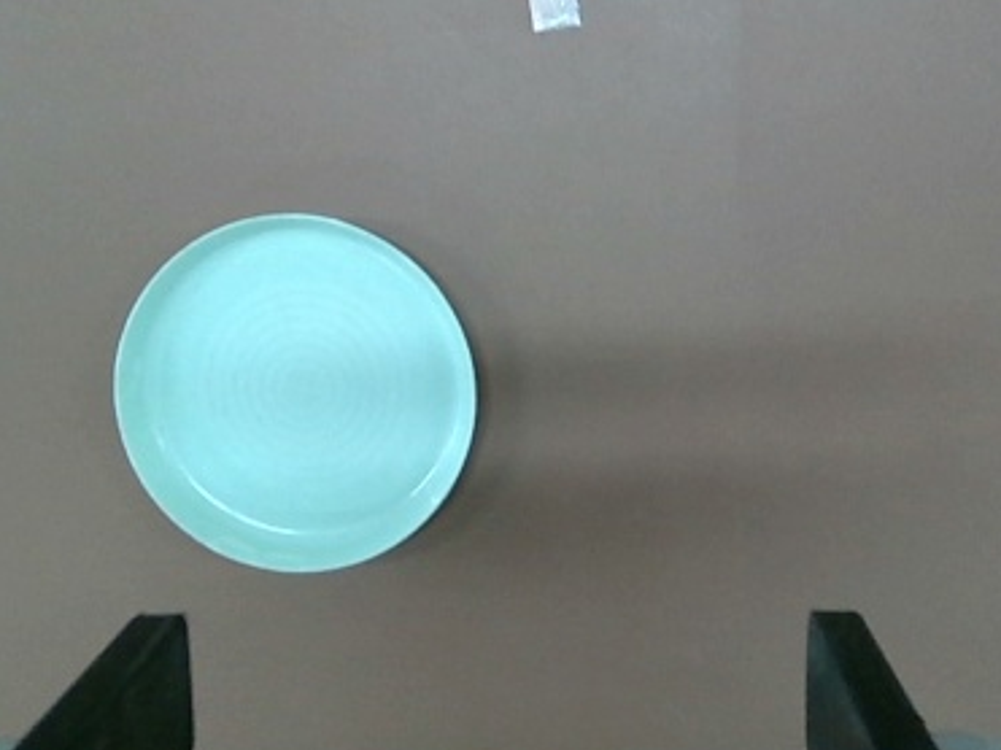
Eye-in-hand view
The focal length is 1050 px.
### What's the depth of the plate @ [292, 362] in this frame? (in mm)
538 mm.

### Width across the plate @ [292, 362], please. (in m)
0.185 m.

